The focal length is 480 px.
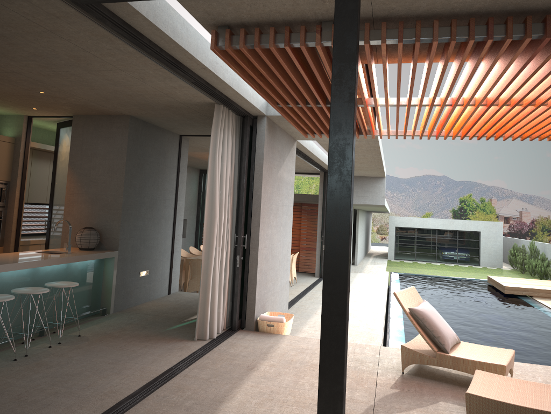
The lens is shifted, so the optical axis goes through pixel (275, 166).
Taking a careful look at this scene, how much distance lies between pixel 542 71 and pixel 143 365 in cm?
450

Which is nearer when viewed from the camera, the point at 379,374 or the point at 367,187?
the point at 379,374

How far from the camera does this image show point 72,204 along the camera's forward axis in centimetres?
733

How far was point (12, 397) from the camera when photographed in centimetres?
384

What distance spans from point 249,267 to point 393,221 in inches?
1004

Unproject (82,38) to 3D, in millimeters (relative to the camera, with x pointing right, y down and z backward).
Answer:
(-1618, -1073, -3978)

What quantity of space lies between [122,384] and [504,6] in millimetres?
4247

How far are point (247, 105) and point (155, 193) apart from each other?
9.43ft

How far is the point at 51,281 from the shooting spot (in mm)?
5945

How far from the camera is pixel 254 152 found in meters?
6.73

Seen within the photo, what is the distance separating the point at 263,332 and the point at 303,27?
4483 mm

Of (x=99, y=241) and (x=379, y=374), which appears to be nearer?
(x=379, y=374)

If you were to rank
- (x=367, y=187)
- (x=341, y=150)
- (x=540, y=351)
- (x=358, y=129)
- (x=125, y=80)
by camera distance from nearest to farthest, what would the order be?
(x=341, y=150), (x=125, y=80), (x=358, y=129), (x=540, y=351), (x=367, y=187)

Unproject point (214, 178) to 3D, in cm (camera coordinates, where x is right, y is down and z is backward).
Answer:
(-77, 14, -601)

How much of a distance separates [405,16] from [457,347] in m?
3.70

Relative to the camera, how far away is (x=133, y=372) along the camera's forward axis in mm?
4547

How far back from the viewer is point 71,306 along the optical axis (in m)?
6.33

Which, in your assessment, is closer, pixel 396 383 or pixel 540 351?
pixel 396 383

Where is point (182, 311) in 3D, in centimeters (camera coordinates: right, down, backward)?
(-144, 223, -736)

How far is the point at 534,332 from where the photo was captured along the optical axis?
341 inches

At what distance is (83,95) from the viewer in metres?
6.10

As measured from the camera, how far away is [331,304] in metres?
2.32

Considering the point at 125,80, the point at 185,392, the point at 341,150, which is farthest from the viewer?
the point at 125,80
